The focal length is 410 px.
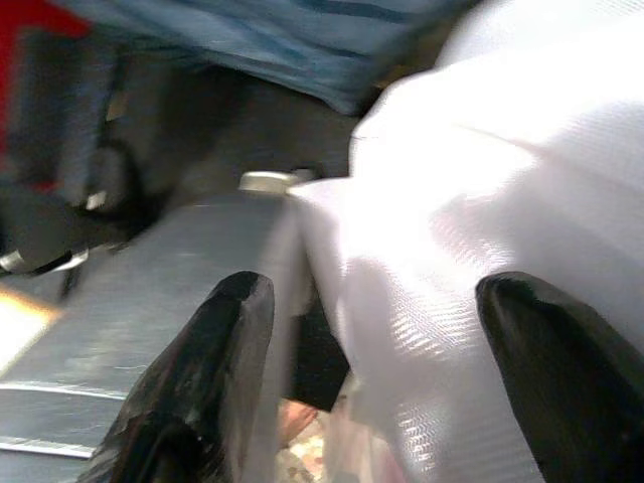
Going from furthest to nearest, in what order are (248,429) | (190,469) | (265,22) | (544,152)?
(265,22) > (544,152) > (248,429) > (190,469)

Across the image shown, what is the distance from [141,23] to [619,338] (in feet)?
1.241

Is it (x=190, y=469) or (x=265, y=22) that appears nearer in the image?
(x=190, y=469)

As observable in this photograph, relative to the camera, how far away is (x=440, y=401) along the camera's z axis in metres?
0.105

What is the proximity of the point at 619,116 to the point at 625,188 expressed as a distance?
0.050 ft

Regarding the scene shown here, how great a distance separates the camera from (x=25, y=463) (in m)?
0.089

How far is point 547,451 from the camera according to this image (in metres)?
0.075

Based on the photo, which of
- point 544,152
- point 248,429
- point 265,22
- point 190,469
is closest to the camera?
point 190,469

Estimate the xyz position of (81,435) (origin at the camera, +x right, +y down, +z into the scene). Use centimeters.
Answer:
(-5.4, 4.5, 9.1)

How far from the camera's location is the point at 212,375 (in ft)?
0.207

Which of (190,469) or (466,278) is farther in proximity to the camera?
(466,278)

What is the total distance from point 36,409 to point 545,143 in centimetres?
13.9

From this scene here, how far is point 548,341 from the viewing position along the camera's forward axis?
7.4 centimetres

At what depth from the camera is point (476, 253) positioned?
0.111 m

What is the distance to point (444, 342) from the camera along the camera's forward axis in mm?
110

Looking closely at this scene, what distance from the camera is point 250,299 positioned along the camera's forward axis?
81 millimetres

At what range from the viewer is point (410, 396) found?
11.5 cm

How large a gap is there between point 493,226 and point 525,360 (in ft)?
0.130

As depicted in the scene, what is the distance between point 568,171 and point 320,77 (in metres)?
0.270

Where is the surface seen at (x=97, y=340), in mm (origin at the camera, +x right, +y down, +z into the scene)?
(-66, 31, 119)

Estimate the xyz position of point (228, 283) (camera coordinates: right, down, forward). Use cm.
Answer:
(-2.0, 1.0, 8.9)

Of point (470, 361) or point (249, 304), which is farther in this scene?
point (470, 361)

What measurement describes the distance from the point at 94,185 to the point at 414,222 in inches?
23.39
